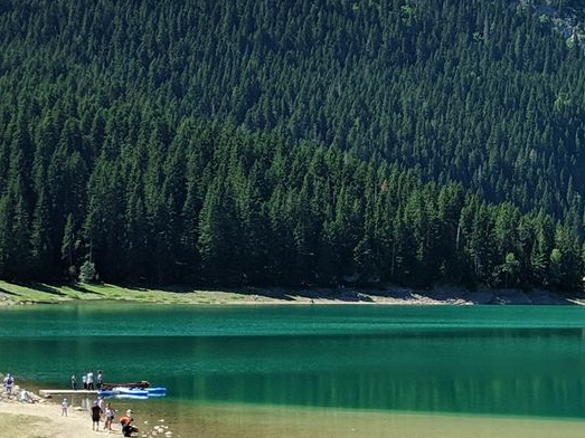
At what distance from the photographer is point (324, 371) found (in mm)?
78802

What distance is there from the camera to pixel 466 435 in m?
53.1

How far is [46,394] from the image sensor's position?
6567 centimetres

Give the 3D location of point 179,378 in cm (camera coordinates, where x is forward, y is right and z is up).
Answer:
(7467, -531, -785)

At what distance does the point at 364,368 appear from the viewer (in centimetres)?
8091

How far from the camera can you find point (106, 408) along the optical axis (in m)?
55.0

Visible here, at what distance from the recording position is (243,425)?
183ft

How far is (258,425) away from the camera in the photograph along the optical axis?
55876mm

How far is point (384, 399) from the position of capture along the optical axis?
65362 mm

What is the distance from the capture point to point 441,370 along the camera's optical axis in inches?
3144
